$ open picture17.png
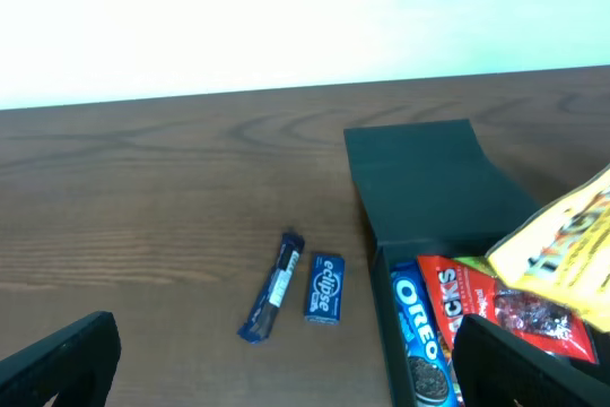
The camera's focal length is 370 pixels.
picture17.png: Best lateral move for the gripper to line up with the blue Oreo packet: right.
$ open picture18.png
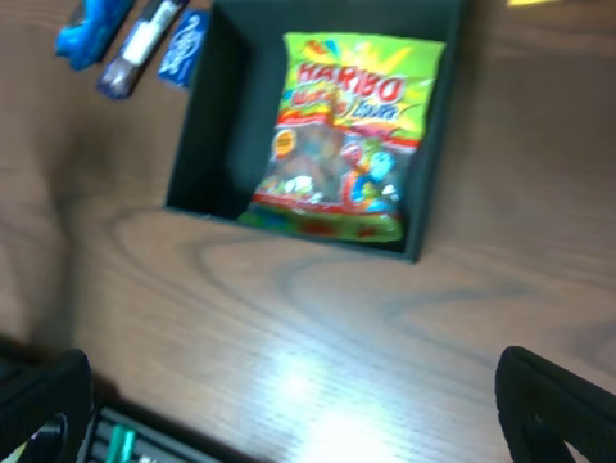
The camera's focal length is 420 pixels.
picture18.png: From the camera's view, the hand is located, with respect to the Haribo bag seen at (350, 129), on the left.
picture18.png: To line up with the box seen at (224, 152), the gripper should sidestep left.
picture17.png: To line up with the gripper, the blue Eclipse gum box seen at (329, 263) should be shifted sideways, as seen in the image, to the left.
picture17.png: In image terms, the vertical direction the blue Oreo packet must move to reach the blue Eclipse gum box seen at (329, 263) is up.
